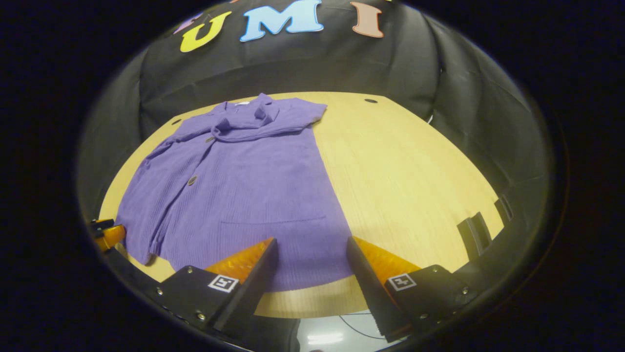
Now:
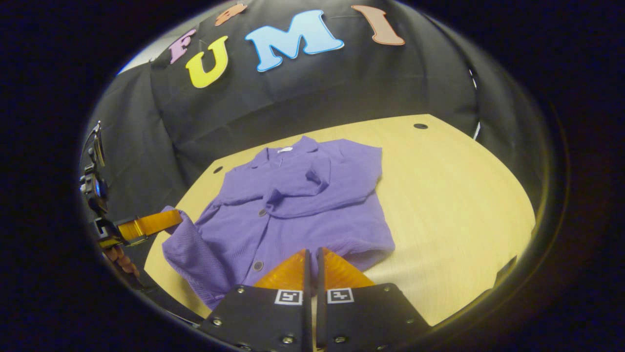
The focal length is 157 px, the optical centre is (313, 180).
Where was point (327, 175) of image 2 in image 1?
[273, 116]
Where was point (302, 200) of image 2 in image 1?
[246, 130]
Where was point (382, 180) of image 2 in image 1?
[321, 123]
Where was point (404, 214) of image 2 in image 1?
[336, 144]
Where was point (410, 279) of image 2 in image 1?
[343, 192]
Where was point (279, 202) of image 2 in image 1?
[226, 132]
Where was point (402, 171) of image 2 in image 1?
[341, 120]
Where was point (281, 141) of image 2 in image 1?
[240, 99]
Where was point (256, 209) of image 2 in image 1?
[204, 139]
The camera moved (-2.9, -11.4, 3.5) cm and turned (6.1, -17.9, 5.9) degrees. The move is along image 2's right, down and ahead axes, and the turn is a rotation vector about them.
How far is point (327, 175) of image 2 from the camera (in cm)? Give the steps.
In image 1: (273, 116)
Lens distortion: too large to triangulate
Depth ≈ 31.4 cm
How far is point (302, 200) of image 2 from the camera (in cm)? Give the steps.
In image 1: (246, 130)
Lens distortion: too large to triangulate
Depth ≈ 28.9 cm
